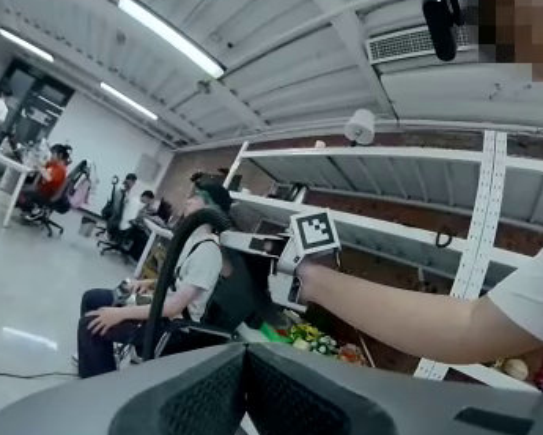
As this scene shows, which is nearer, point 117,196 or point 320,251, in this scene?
point 320,251

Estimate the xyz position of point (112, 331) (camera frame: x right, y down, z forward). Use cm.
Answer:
(-69.7, 51.0, 85.0)

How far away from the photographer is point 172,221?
4.054 meters

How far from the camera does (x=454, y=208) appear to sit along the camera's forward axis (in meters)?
1.439

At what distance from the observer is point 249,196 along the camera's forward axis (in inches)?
77.06

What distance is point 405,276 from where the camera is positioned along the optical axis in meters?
1.545

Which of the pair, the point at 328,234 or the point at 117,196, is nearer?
the point at 328,234

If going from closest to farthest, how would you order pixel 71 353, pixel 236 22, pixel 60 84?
pixel 71 353, pixel 236 22, pixel 60 84

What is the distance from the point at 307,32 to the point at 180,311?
2.369 meters

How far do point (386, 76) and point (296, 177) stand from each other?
119.4 centimetres

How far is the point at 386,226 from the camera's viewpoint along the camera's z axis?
1105 mm

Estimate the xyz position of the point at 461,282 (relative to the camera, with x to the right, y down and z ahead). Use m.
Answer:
(0.756, 0.248, 0.799)

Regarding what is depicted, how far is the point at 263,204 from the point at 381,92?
1413 millimetres

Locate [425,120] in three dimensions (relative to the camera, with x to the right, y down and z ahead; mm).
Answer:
(1250, -778, 1700)

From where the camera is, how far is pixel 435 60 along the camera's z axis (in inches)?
51.64

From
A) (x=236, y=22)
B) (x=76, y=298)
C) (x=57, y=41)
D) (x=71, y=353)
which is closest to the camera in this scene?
(x=71, y=353)

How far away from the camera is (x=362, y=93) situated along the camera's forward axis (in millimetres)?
2274

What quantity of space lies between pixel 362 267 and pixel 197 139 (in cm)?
462.0

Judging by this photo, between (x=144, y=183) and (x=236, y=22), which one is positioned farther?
(x=144, y=183)

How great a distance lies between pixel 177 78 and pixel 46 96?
3.637 m

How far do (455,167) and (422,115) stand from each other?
0.904 meters

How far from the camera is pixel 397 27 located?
4.711 ft

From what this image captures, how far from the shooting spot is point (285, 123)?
3.448 metres
